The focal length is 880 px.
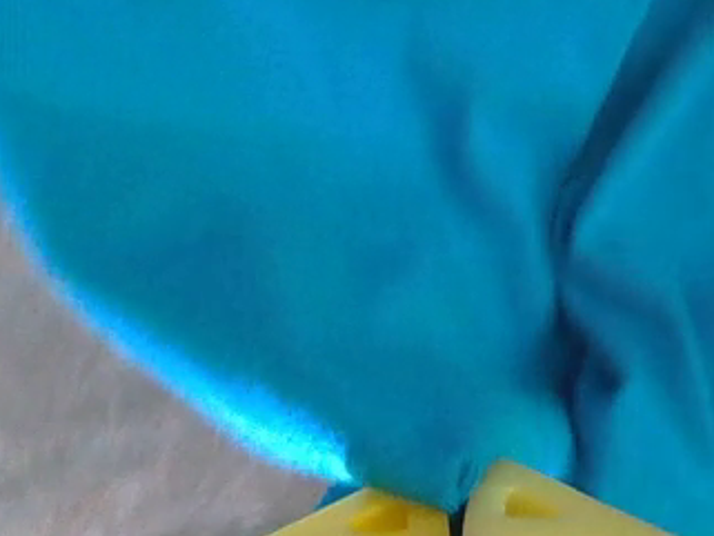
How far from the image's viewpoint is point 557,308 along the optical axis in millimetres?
168

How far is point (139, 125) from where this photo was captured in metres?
0.13

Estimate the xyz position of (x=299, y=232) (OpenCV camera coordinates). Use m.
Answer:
(-0.009, -0.006, 0.140)

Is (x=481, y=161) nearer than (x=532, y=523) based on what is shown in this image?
No

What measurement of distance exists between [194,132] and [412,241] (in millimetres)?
41

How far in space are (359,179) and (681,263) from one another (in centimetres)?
7.4

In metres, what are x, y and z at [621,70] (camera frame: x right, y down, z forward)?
(0.051, -0.038, 0.163)

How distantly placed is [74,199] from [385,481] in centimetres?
6.5

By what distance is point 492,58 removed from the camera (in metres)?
0.15

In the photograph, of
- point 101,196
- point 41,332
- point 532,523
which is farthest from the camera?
point 41,332

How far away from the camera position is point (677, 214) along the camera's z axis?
174 mm

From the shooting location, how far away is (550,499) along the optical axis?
0.08 meters

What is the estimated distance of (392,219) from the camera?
14.8 centimetres

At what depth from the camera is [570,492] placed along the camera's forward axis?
82mm

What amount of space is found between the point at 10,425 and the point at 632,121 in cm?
12.4

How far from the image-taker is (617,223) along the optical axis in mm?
169

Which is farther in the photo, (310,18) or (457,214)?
(457,214)

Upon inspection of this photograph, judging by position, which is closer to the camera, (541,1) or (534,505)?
(534,505)

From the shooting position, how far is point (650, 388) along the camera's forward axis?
6.19 inches

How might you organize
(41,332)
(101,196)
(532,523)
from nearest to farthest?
(532,523) < (101,196) < (41,332)

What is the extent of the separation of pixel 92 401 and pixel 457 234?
7.0 cm

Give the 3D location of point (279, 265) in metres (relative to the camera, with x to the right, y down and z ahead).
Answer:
(-0.012, -0.001, 0.138)

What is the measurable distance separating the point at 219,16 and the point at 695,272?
0.11 meters
